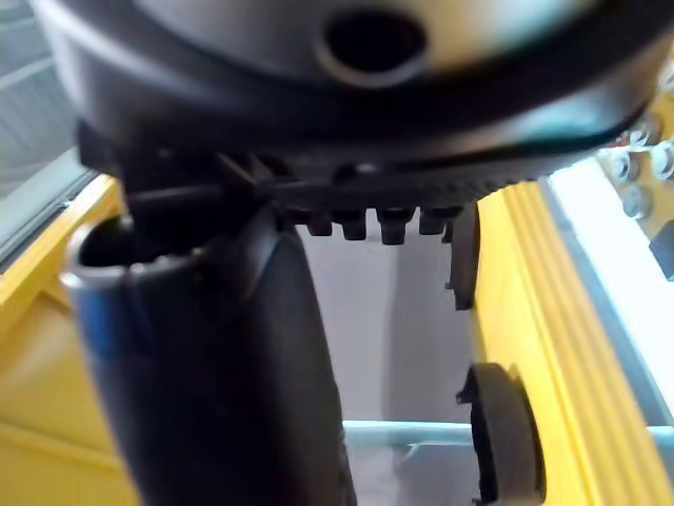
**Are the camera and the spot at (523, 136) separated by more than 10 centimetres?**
no

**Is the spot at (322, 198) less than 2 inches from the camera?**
no

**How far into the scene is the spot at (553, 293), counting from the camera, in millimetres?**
89 millimetres

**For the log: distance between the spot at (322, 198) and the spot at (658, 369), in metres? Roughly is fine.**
0.22 metres

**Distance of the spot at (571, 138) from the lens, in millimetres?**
57 millimetres

